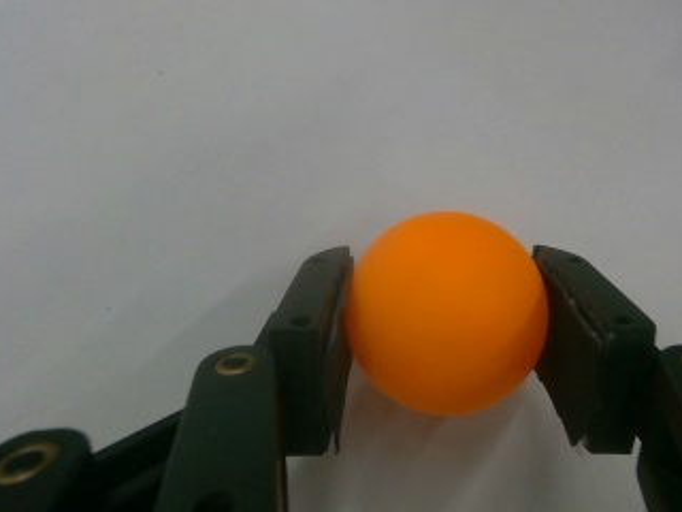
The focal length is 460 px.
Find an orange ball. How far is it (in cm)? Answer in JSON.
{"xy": [448, 293], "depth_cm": 6.7}
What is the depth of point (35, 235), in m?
0.117
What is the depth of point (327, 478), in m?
0.098
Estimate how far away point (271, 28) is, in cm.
17.3
